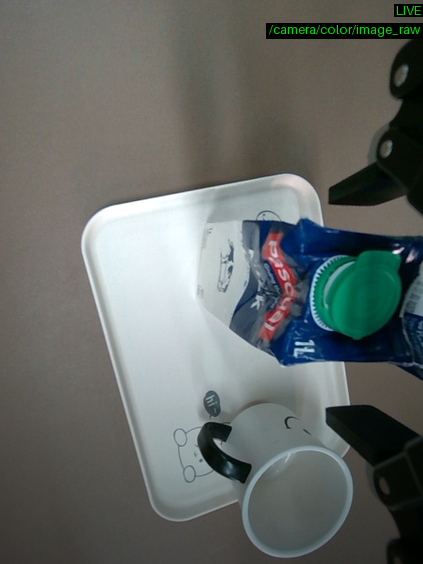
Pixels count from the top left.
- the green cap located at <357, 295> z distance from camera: 12.6 cm
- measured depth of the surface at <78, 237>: 29.0 cm
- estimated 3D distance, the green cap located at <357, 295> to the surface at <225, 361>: 22.2 cm
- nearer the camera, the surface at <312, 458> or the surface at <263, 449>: The surface at <263, 449>
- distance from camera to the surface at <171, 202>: 30.0 cm
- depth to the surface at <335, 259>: 13.3 cm
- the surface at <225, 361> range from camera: 33.2 cm
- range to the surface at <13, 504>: 30.6 cm
